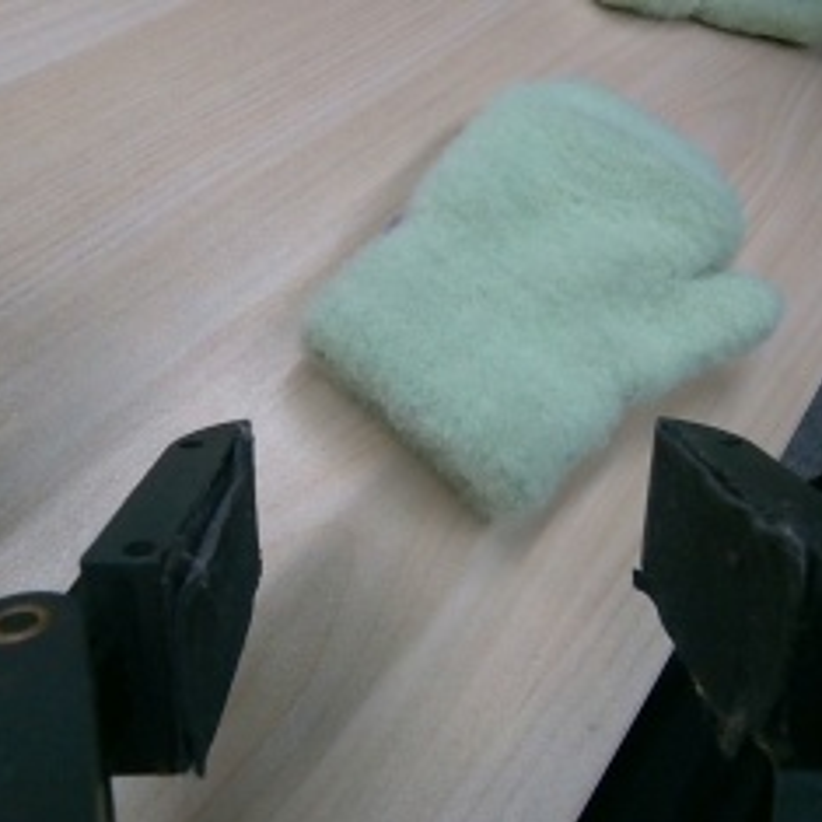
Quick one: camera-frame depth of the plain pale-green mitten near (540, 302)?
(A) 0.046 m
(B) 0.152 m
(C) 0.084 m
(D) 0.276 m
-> (B)
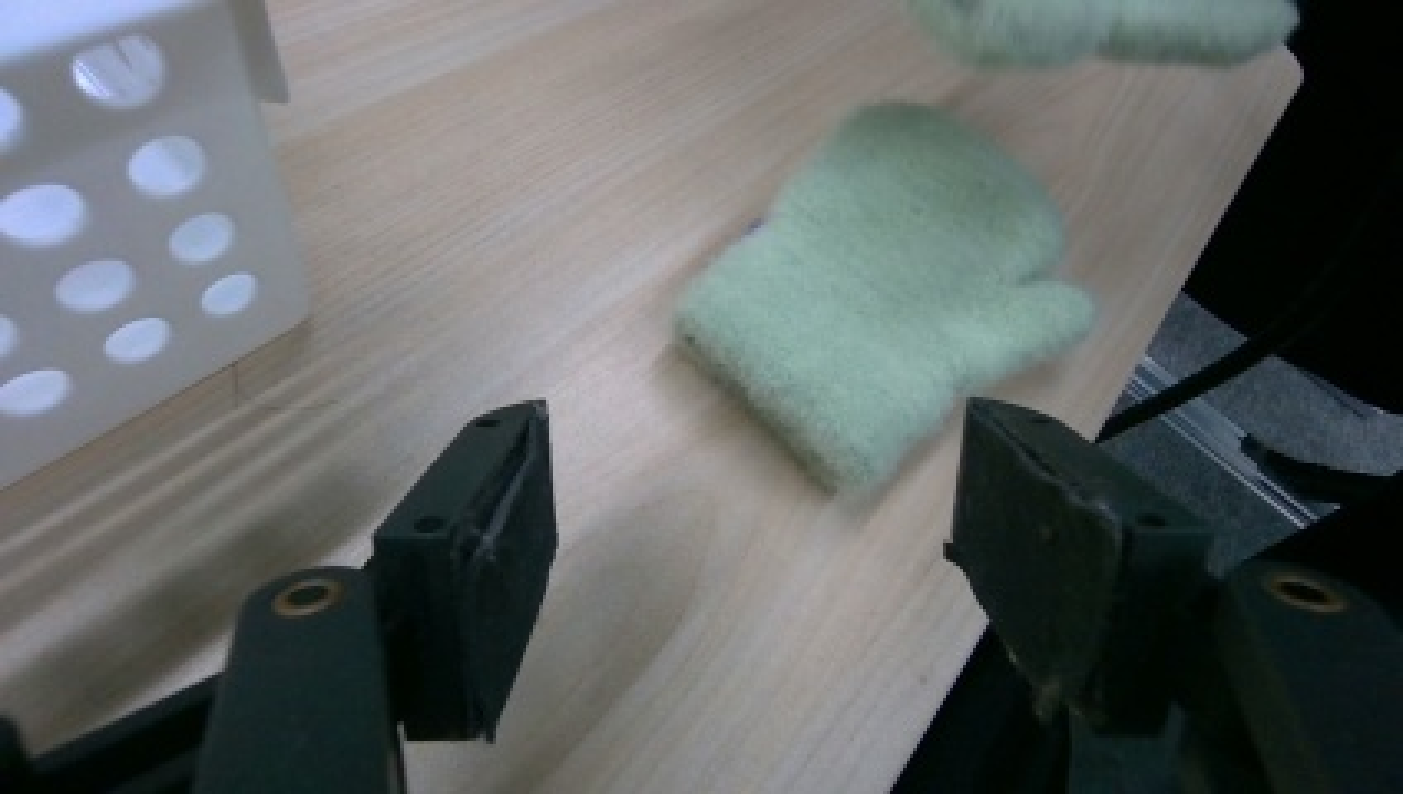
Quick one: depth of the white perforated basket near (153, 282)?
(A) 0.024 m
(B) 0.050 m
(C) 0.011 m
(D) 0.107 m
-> (D)
